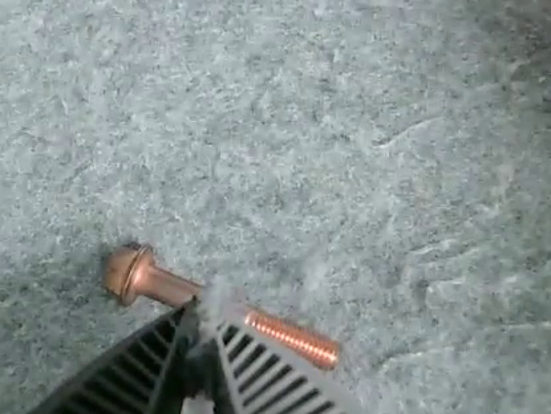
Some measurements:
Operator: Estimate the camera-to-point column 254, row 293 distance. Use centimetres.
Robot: The range from the camera to point column 254, row 293 is 19.1 centimeters.
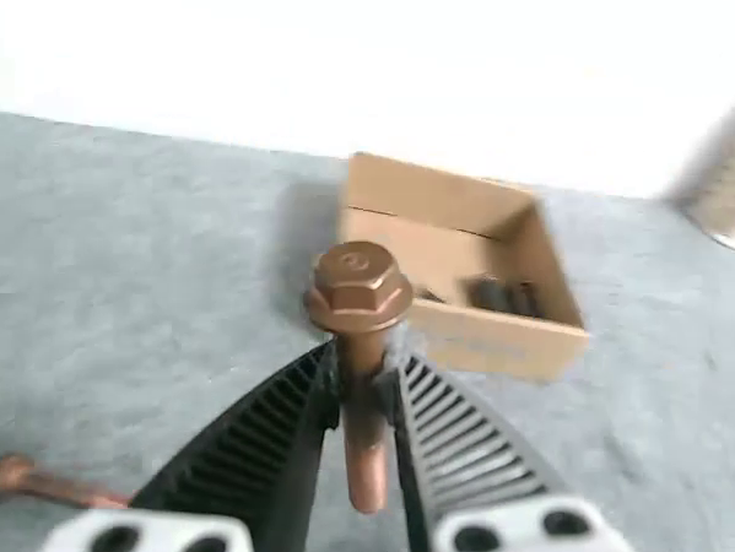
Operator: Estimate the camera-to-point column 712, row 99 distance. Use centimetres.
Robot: The range from the camera to point column 712, row 99 is 54.4 centimeters.
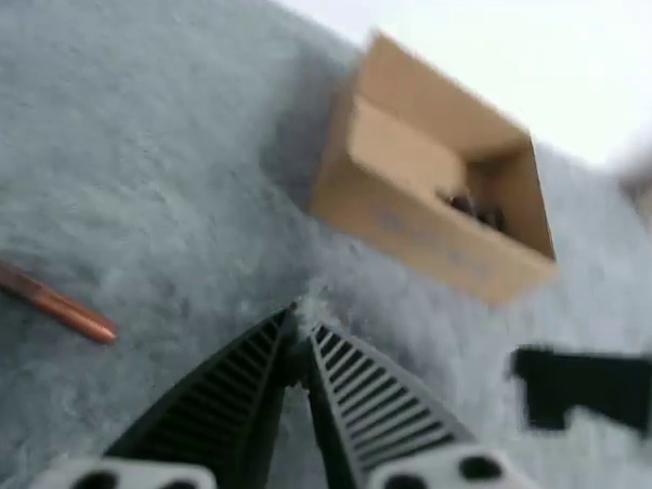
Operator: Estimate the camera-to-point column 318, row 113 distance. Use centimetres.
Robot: The range from the camera to point column 318, row 113 is 35.5 centimeters.
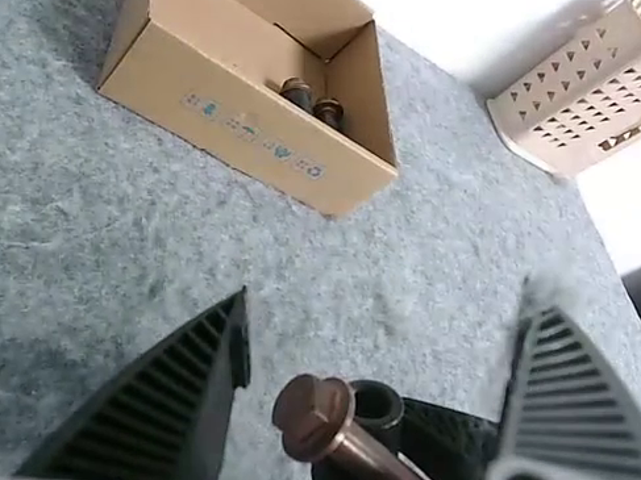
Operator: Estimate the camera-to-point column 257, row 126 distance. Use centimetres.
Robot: The range from the camera to point column 257, row 126 is 28.6 centimeters.
